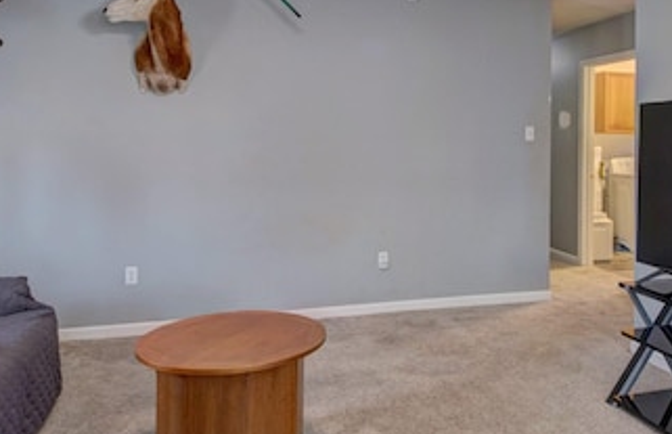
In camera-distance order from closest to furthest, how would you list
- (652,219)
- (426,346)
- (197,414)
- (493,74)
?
(197,414) → (652,219) → (426,346) → (493,74)

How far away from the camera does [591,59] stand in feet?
18.5

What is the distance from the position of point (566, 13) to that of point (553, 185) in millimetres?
1905

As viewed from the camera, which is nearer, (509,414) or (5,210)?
(509,414)

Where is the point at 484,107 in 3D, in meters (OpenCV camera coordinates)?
(1.17, -0.85, 4.70)

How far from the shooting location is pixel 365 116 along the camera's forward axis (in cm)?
455

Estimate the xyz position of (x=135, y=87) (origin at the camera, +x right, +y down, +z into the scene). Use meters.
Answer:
(-1.28, -0.87, 4.25)

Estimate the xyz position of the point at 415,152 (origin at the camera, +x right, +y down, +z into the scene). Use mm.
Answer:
(613, -494, 4650)

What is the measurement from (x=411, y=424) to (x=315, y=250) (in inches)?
73.3

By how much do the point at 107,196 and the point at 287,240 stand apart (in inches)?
46.8

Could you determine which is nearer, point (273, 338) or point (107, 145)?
point (273, 338)

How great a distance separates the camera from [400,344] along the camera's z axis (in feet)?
13.1

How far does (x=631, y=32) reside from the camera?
16.6 feet

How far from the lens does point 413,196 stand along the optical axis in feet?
15.4

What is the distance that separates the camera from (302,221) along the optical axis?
456 cm

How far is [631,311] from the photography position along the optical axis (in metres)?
4.43

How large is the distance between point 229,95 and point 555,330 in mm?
2728

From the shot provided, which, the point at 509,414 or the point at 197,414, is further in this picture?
the point at 509,414

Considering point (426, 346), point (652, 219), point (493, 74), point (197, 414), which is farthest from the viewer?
point (493, 74)

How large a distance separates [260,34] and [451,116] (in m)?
1.52

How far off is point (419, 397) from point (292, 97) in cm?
224

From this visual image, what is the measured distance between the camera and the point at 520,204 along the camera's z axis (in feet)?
15.9

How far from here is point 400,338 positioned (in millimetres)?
4118
